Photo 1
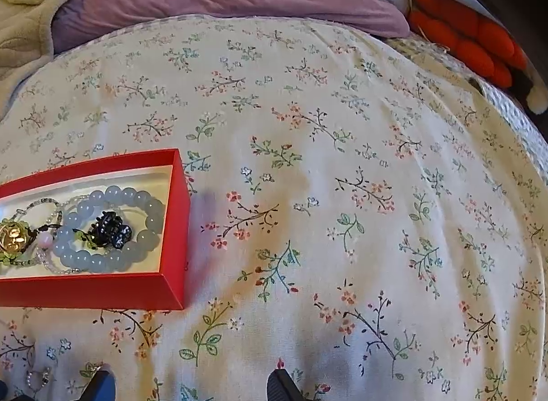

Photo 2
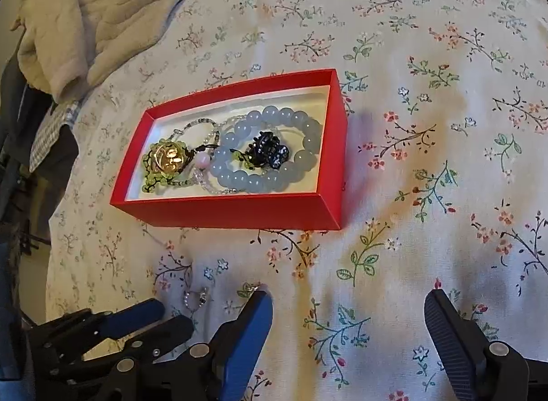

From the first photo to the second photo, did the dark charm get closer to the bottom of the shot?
no
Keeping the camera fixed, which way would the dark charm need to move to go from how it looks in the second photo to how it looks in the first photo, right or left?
left
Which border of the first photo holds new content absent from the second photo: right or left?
right
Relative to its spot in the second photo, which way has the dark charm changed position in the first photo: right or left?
left
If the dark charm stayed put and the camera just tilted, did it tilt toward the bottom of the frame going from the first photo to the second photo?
yes
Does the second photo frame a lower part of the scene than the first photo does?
yes
